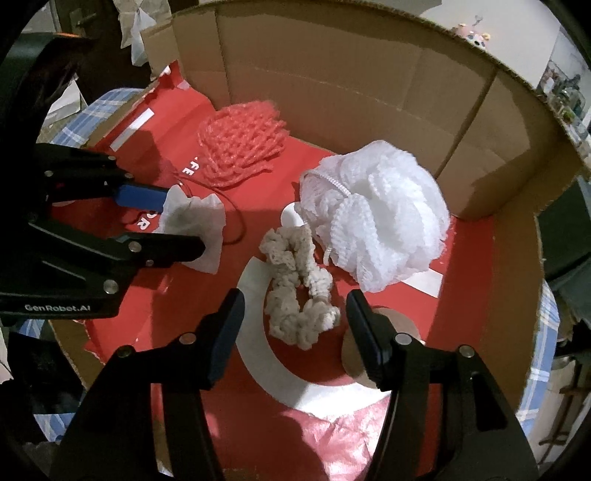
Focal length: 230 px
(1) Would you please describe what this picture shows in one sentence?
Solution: Black robotic grippers are positioned over an open cardboard box with a red lining that holds a fluffy white mesh puff, a cream scrunched fabric loop, a reddish netted item and a few other small things.
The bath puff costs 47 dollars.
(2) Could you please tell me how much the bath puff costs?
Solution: 47 dollars
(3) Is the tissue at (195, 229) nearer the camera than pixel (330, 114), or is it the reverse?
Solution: the tissue at (195, 229)
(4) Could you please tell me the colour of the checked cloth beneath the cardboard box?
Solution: Blue and white
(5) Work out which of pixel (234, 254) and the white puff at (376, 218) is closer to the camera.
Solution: the white puff at (376, 218)
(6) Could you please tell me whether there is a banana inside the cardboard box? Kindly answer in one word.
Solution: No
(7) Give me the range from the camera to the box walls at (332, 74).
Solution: 13.4 cm
